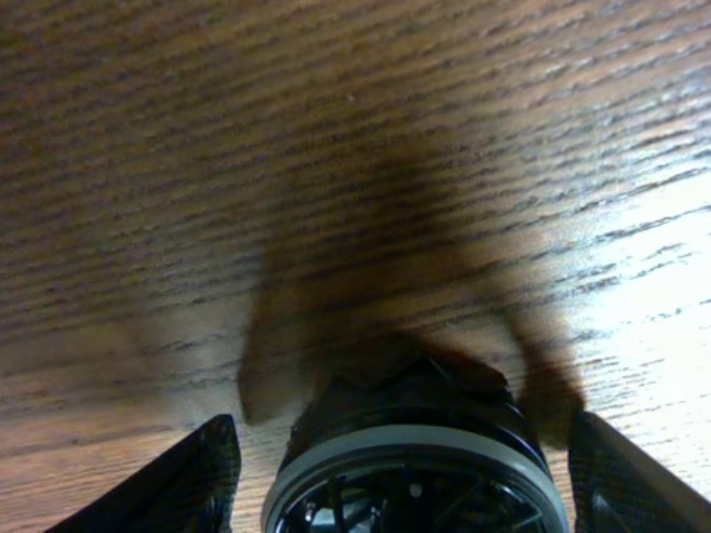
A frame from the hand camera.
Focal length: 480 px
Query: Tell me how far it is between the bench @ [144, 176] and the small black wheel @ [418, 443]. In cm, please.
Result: 6.1 cm.
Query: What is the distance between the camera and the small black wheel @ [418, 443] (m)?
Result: 0.069 m.
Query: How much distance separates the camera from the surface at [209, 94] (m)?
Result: 0.074 m.
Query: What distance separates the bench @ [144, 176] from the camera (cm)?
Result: 8.1 cm.
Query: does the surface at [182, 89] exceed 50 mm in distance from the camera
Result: Yes.
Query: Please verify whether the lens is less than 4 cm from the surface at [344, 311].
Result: No.
